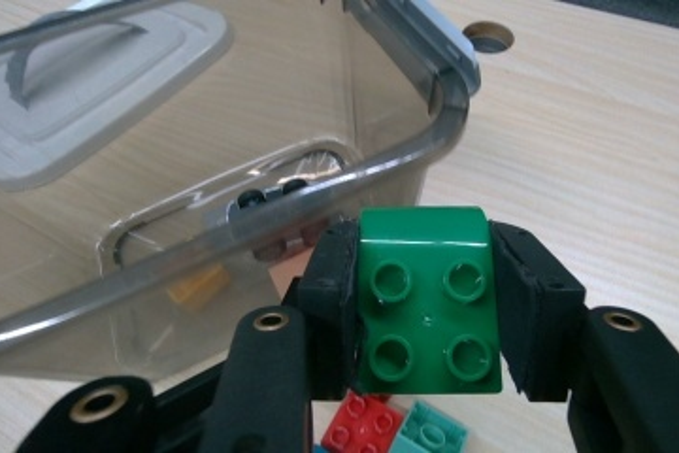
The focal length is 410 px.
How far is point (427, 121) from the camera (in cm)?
19.6
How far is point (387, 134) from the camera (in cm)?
25.6
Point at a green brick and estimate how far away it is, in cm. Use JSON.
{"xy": [425, 268], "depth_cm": 9.3}
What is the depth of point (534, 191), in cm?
29.8
